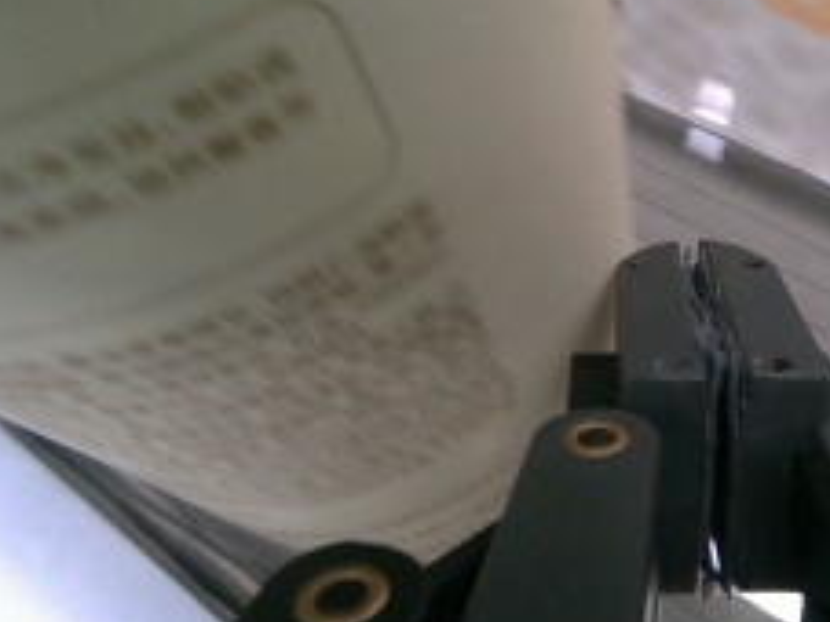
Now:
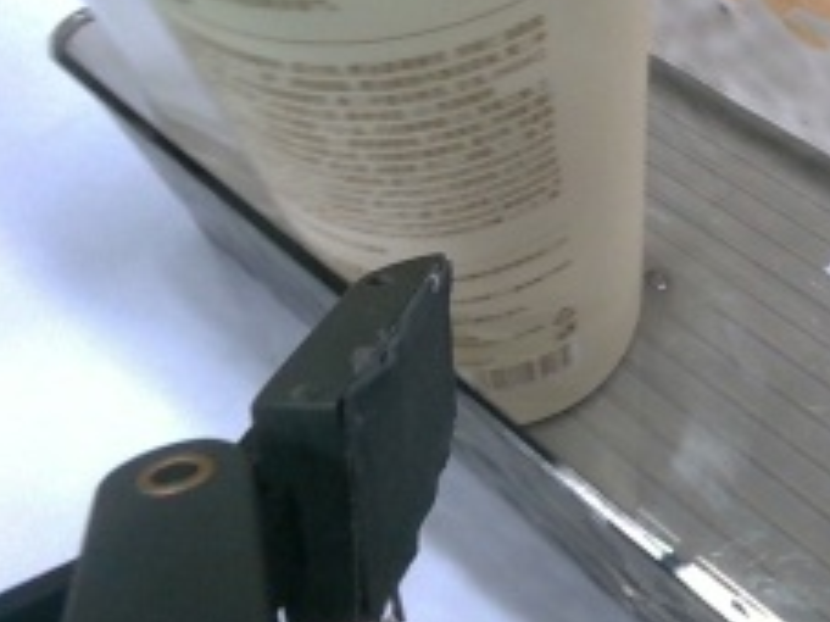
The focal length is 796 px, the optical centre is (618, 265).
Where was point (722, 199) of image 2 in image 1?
[635, 220]
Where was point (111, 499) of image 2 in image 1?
on the gripper
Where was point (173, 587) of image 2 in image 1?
on the gripper
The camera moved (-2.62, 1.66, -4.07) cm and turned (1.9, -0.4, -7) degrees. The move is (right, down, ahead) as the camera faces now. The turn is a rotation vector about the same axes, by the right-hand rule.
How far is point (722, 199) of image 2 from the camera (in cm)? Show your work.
Match in image 1: (635, 220)
Lens distortion: small
Without the rotation = (635, 220) rotated by (-1.9, 0.4, 7) degrees = (644, 249)
Disparity in x = 644 - 722 = -78 px
Pixels from centre = 644 - 618 = 26 px
Depth = (focal length * move right - pixels from centre * move ahead) / disparity = (796 * (-2.62) - 26 * (-4.07)) / (-78) = (-2085.52 - (-105.82)) / (-78) = -1979.7 / (-78) = 25.4 cm
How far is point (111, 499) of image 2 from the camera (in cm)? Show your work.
Match in image 1: it moves with the camera, so can't triangulate
Depth by eye ≈ 6.2 cm
